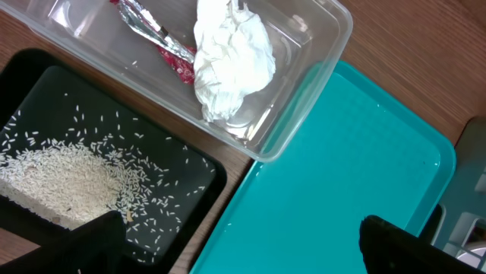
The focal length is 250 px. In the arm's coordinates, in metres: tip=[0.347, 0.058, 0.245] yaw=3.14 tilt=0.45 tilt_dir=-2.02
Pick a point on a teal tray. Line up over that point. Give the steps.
Teal tray: pixel (365, 164)
Going straight down, the gripper lands at: (205, 153)
Gap right in the picture ~ 0.251 m
Gap up in the picture ~ -0.021 m
Picture right, in the arm's axes = (cos(yaw), sin(yaw)) = (cos(3.14), sin(3.14)) = (-1.000, 0.002)
Picture up, in the arm's axes = (-sin(yaw), cos(yaw)) = (-0.002, -1.000)
Move = gap right * picture right + gap up * picture up = 0.251 * (-1.000, 0.002) + (-0.021) * (-0.002, -1.000) = (-0.251, 0.022) m
Goal = tip + move = (0.347, 0.058) + (-0.251, 0.022) = (0.096, 0.080) m
Length of the move = sqrt((-0.251)**2 + 0.022**2) = 0.252 m
Lined up before moving (within 0.02 m)? 0.252 >= 0.02, so no
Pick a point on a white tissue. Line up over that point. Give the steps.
White tissue: pixel (235, 60)
Going straight down, the gripper lands at: (205, 153)
Gap right in the picture ~ 0.033 m
Gap up in the picture ~ 0.116 m
Picture right, in the arm's axes = (cos(yaw), sin(yaw)) = (cos(3.14), sin(3.14)) = (-1.000, 0.002)
Picture up, in the arm's axes = (-sin(yaw), cos(yaw)) = (-0.002, -1.000)
Move = gap right * picture right + gap up * picture up = 0.033 * (-1.000, 0.002) + 0.116 * (-0.002, -1.000) = (-0.033, -0.116) m
Goal = tip + move = (0.347, 0.058) + (-0.033, -0.116) = (0.314, -0.058) m
Length of the move = sqrt((-0.033)**2 + (-0.116)**2) = 0.121 m
Lined up before moving (within 0.02 m)? 0.121 >= 0.02, so no
